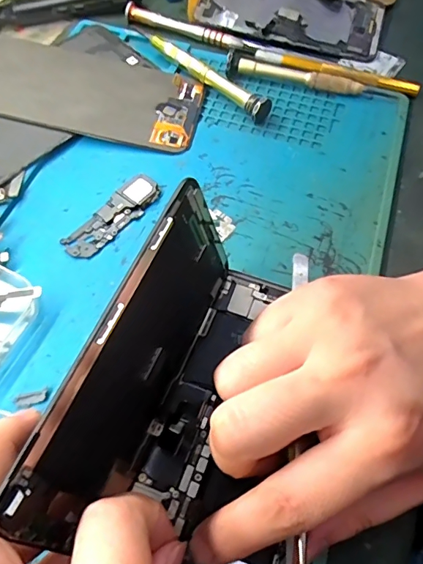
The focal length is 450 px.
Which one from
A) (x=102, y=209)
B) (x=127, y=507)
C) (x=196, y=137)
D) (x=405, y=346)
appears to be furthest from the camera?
(x=196, y=137)

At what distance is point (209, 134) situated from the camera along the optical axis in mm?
292

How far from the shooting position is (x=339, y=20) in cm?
34.3

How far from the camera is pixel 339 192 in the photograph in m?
0.27

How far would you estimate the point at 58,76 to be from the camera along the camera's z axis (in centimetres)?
29.5

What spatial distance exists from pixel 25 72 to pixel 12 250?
126 millimetres

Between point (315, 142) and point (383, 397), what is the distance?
187mm

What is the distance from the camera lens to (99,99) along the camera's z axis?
0.955ft

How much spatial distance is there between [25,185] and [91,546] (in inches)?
8.10

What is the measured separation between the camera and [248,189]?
0.886ft

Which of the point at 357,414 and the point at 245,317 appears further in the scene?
the point at 245,317

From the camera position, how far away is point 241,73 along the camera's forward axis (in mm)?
313

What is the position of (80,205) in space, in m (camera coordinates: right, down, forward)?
(-0.076, -0.045, 0.265)

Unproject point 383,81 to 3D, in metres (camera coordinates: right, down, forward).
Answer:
(0.117, -0.136, 0.308)

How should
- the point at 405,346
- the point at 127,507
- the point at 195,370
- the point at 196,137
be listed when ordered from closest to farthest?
the point at 127,507 < the point at 405,346 < the point at 195,370 < the point at 196,137

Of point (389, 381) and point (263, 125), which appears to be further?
point (263, 125)

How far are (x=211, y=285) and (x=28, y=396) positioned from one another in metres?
0.10

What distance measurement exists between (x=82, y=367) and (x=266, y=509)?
0.08m

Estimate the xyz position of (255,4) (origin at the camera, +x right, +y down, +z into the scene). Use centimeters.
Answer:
(3.3, -21.3, 34.8)

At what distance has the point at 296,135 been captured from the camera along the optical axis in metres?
0.29

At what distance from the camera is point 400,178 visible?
0.28 metres

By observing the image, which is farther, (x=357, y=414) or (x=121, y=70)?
(x=121, y=70)

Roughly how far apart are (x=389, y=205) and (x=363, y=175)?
25 millimetres
